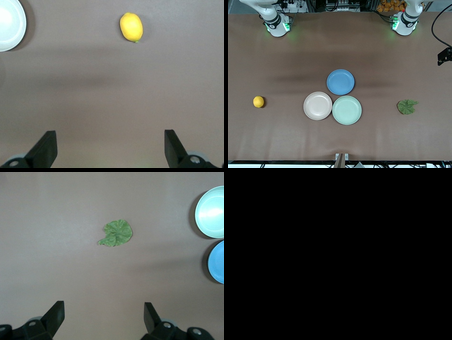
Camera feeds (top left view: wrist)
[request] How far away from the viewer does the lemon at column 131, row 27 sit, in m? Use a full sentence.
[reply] The lemon at column 131, row 27 is at a depth of 0.522 m.
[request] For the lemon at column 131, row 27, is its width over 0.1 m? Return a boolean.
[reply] False
